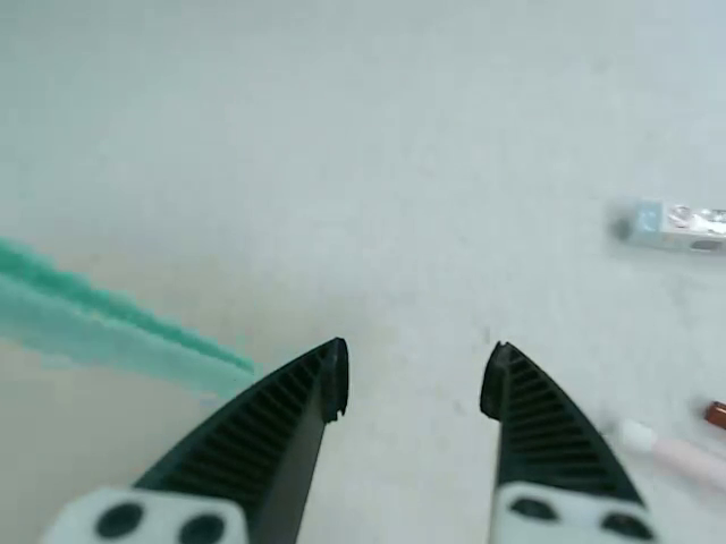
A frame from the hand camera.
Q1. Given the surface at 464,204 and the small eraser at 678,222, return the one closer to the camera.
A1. the small eraser at 678,222

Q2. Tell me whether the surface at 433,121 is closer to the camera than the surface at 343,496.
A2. no

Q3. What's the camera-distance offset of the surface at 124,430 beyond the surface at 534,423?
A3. 144 mm

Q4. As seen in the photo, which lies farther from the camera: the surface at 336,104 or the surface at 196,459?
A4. the surface at 336,104

